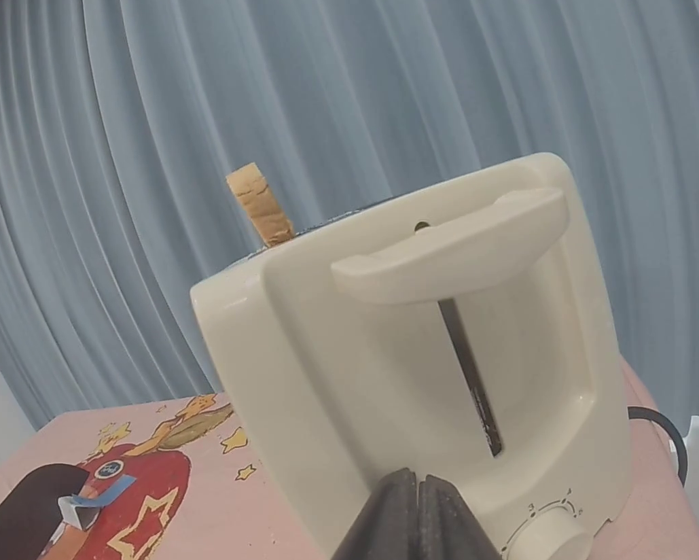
measured depth of pixel (394, 68)	71 centimeters
measured depth of pixel (148, 351)	129 centimeters
measured depth of pixel (387, 135)	74 centimeters
measured depth of pixel (135, 518)	26 centimeters
measured depth of pixel (690, 232)	55 centimeters
measured depth of pixel (551, 316)	10 centimeters
camera-to-pixel (570, 440) distance	9 centimeters
